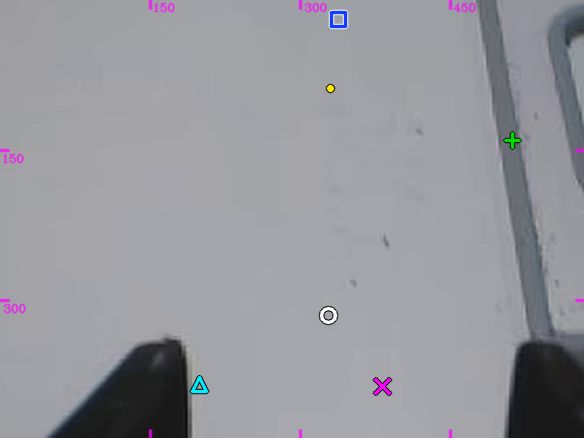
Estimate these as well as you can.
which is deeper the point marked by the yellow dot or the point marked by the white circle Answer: the point marked by the yellow dot
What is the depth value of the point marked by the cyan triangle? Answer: 39.0 cm
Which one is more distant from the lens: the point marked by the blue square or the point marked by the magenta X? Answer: the point marked by the blue square
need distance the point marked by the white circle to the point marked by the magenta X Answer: 3.6 cm
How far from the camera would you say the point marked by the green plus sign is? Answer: 42.2 cm
